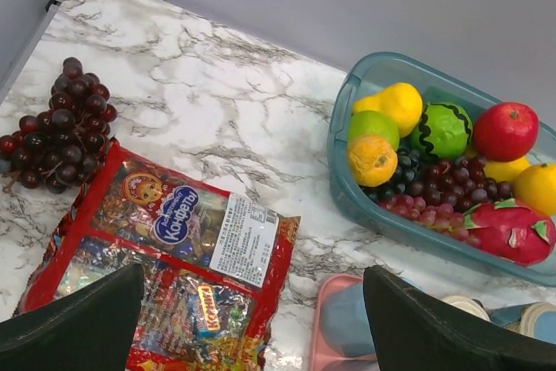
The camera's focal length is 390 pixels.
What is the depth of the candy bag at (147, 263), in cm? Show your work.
Actual size ≈ 23.4 cm
Endpoints: (57, 225), (272, 318)
Apparent size = √((272 − 57)² + (318 − 225)²) = 234 px
Distance from the camera = focal length × actual size / apparent size = 390 × 23.4 / 234 = 39.0 cm
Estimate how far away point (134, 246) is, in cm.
37.6
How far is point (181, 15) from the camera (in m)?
0.54
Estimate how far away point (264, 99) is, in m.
0.54
